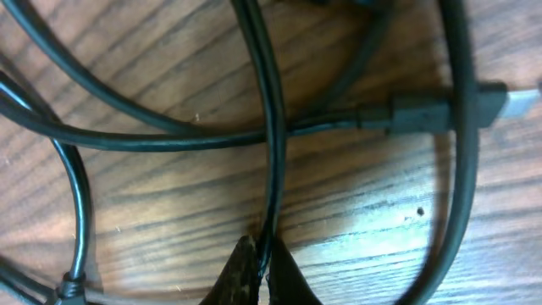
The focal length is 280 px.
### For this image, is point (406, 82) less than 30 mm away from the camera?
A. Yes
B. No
B.

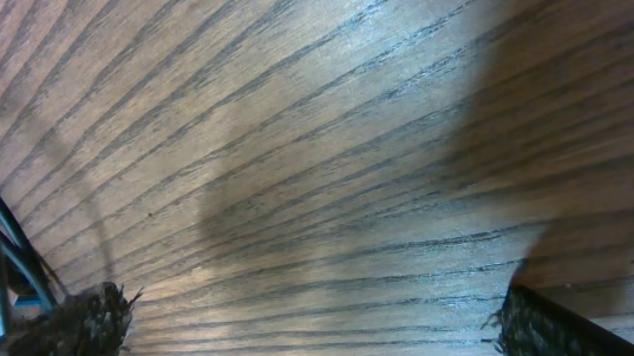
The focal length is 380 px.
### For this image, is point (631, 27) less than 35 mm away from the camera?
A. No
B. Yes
A.

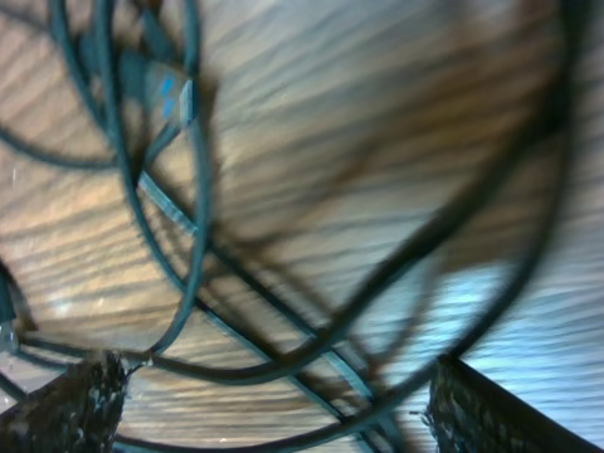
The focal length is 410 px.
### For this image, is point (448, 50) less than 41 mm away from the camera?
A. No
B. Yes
A.

